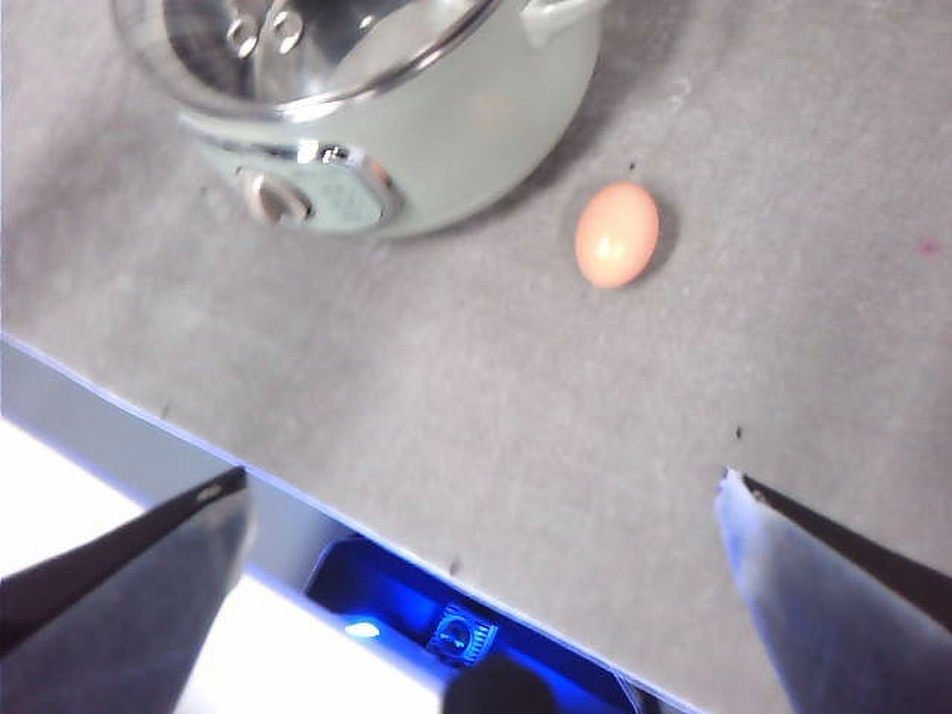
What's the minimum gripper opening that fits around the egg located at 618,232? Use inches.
1.7

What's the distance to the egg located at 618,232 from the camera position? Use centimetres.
34.6

